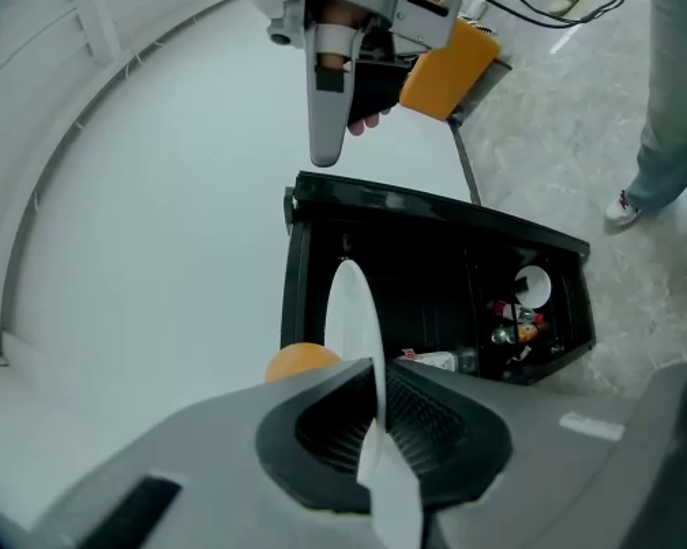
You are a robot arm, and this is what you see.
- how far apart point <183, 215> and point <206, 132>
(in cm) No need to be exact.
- About 48 centimetres
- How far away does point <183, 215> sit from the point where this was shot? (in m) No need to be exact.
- About 0.70 metres
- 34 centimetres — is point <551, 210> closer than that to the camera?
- No
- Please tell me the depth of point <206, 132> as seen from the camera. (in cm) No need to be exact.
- About 80 centimetres
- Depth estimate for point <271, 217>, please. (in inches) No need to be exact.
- About 30 inches
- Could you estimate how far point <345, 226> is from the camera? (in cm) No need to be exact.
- About 37 centimetres
